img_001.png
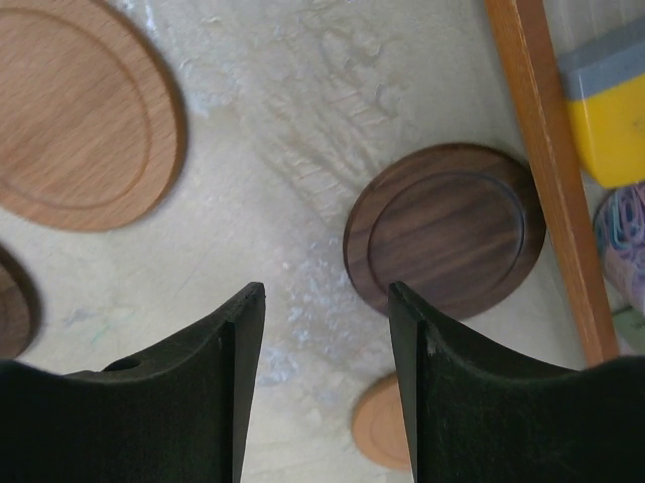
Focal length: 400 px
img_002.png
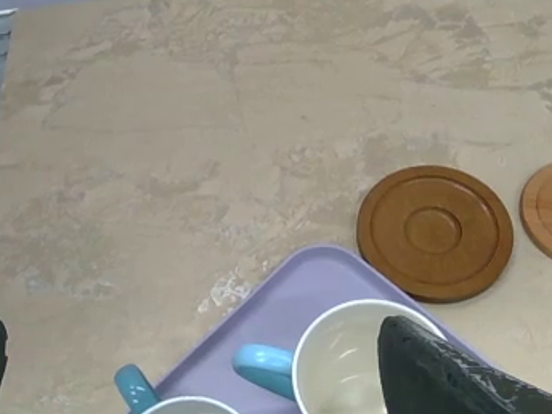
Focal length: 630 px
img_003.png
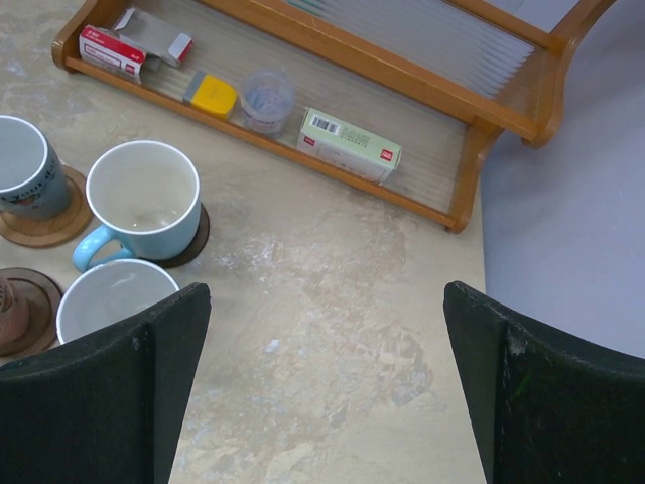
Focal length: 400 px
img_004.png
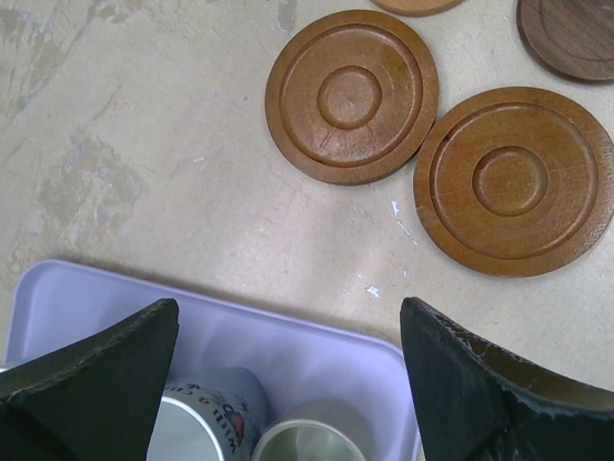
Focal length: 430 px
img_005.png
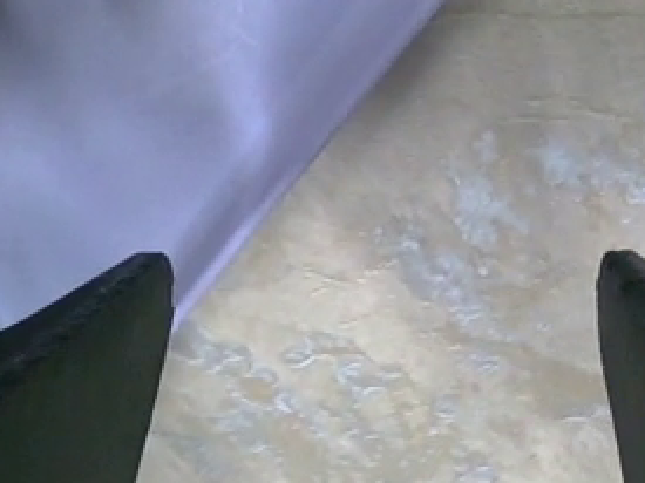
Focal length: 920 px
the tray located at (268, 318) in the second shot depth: 44.4 centimetres.
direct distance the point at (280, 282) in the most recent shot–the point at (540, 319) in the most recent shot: 5.7 centimetres.
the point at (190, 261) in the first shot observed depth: 17.9 centimetres.
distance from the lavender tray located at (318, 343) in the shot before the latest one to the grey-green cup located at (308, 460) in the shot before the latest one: 7.2 centimetres.
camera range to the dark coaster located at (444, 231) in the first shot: 17.2 centimetres.
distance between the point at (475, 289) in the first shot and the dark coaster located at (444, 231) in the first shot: 3.6 centimetres.
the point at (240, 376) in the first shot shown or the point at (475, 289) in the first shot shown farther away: The point at (475, 289) in the first shot shown.
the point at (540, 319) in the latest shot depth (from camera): 19.7 centimetres.
